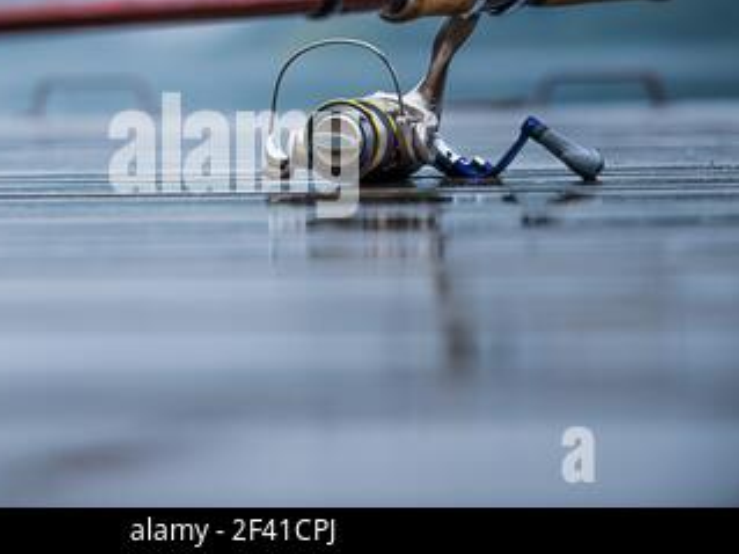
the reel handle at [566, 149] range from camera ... 1.6m.
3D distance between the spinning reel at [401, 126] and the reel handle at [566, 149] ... 0.1m.
